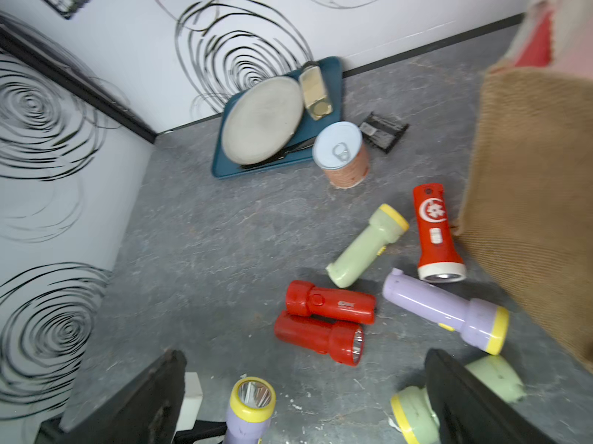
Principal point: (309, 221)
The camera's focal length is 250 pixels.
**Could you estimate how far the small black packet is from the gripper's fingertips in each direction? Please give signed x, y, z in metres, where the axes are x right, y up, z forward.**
(0.120, 0.184, 0.302)

